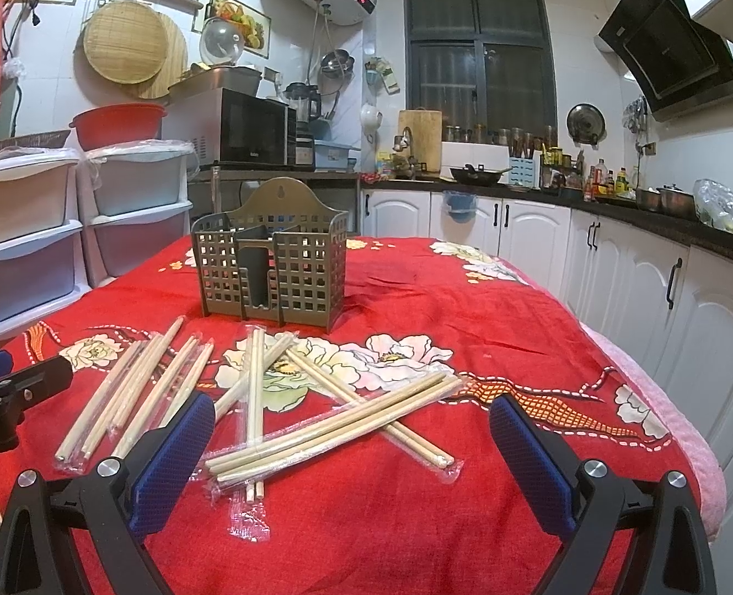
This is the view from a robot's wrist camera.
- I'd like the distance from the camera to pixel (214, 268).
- ~37.3 cm.
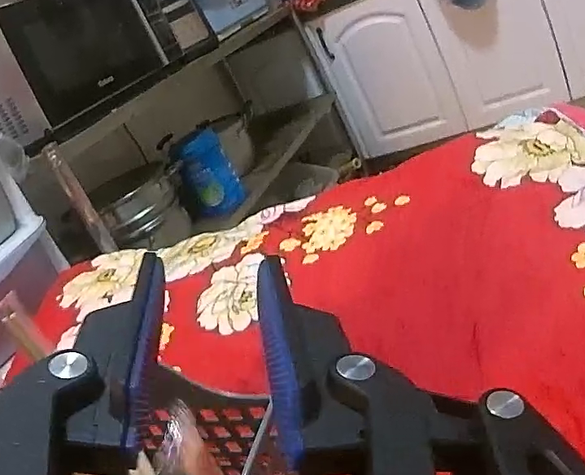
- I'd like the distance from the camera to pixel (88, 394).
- ~7.5 cm.
